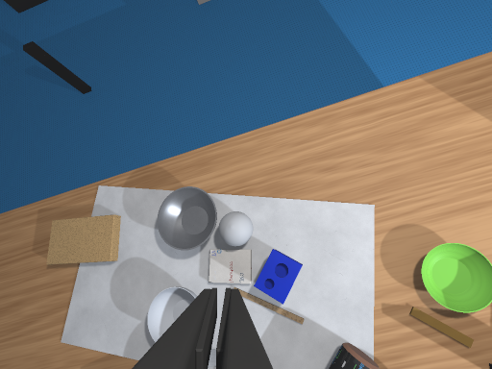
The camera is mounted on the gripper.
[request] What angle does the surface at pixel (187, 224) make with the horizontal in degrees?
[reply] 1 deg.
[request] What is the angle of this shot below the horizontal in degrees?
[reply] 71 deg.
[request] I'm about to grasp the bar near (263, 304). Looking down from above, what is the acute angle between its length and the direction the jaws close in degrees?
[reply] 21 deg.
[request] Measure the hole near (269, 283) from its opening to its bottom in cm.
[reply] 1.1 cm.
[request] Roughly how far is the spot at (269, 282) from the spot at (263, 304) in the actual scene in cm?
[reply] 5.1 cm.
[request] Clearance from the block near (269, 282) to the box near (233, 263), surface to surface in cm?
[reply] 1.2 cm.
